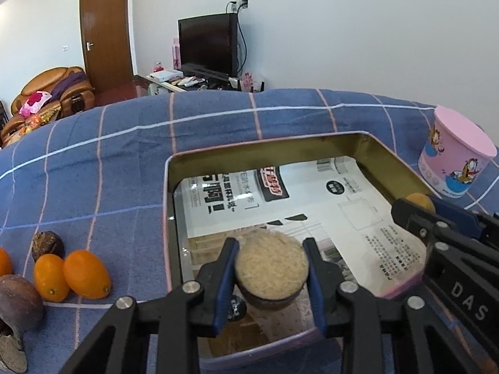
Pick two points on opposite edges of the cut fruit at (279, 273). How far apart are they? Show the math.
Physical span ≈ 3.2 cm
Edges: (235, 257), (304, 283)
Apparent span = √((304 - 235)² + (283 - 257)²) = 74 px
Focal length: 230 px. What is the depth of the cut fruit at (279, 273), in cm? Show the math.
Distance from the camera = focal length · physical span / apparent span = 230 · 3.2 / 74 = 9.9 cm
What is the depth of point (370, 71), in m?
0.874
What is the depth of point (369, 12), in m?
0.713
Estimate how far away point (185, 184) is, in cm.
19.1
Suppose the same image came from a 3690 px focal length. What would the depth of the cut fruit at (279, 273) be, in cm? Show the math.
Distance from the camera = focal length · physical span / apparent span = 3690 · 3.2 / 74 = 159.6 cm
